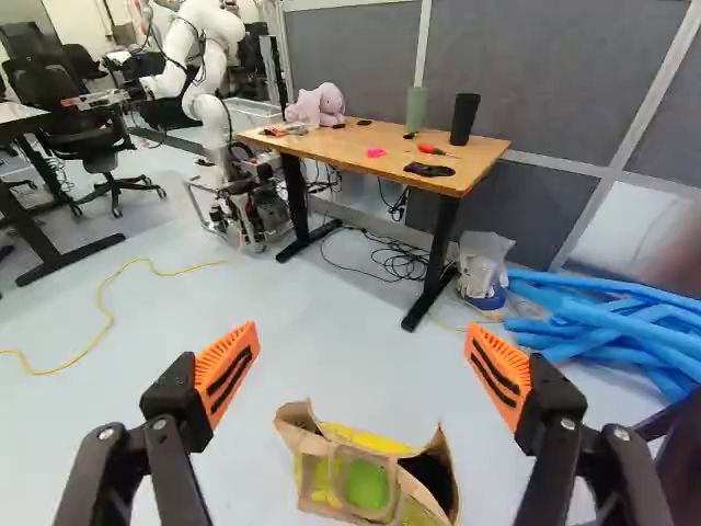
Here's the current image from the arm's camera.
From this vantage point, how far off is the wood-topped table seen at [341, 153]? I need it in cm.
The depth is 95.1 centimetres.
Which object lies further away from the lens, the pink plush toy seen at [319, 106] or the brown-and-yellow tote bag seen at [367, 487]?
It would be the pink plush toy.
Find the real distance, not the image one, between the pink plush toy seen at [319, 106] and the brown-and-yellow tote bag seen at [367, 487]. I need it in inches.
Looks like 53.5 inches.
